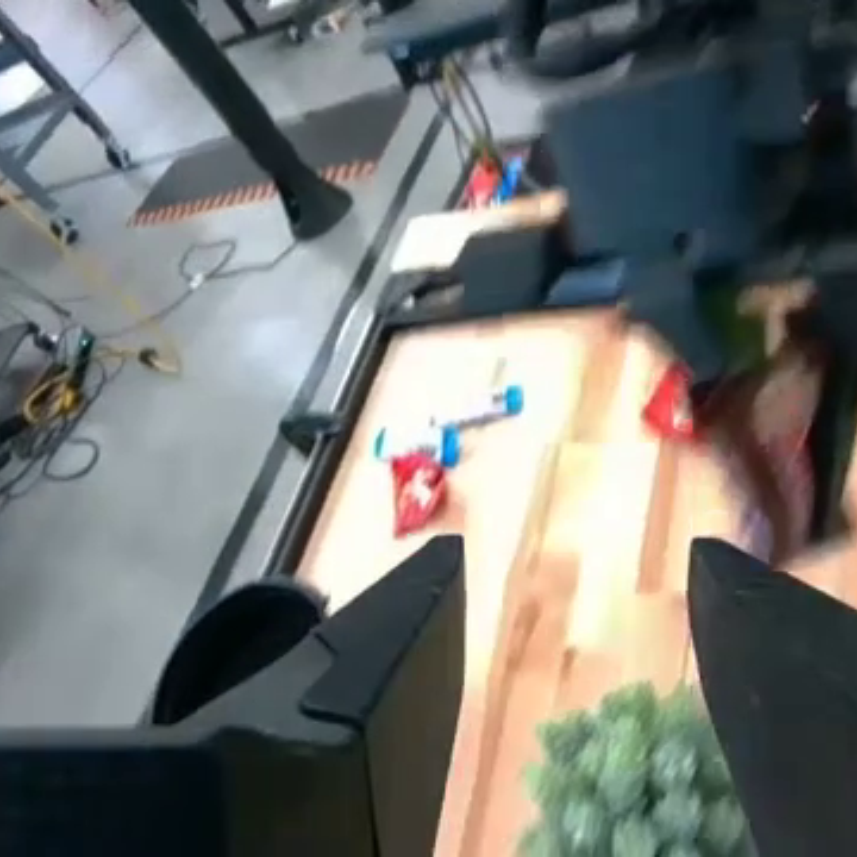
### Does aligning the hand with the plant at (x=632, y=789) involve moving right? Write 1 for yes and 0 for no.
1

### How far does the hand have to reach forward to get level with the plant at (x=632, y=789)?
17 cm

